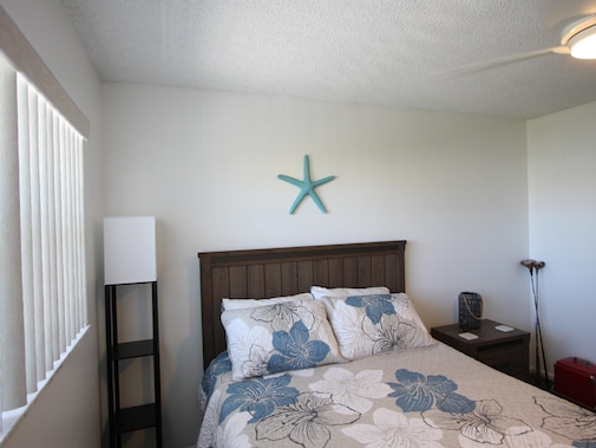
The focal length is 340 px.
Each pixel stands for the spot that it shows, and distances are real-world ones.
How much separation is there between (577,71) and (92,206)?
325cm

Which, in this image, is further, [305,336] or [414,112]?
[414,112]

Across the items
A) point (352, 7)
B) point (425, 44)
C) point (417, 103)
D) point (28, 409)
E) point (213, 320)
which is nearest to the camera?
point (28, 409)

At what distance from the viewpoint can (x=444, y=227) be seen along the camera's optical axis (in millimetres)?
3138

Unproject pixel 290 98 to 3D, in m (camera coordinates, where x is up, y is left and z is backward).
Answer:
(0.98, 0.06, -2.63)

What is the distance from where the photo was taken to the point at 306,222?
105 inches

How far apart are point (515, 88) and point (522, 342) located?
2024 mm

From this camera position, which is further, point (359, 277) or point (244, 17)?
point (359, 277)

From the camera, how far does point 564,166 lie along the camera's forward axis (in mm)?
3140

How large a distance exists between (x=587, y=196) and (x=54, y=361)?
3964mm

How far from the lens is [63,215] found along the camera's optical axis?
1433mm

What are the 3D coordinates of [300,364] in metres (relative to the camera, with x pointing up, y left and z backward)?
(-0.82, -0.01, -1.96)

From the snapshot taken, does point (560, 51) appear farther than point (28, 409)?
Yes

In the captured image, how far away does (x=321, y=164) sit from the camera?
2706 millimetres

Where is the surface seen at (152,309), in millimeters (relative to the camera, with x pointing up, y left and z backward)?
(-515, 880, -2028)

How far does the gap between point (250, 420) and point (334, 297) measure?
1084 mm

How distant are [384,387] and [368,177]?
1673 mm

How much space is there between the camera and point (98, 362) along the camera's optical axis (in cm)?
204

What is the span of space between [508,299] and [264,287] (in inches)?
99.1

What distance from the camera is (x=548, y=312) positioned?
3.31 meters

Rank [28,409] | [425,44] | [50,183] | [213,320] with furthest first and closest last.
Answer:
[213,320] > [425,44] > [50,183] > [28,409]

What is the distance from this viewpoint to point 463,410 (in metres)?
1.53

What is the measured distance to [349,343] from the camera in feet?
6.97
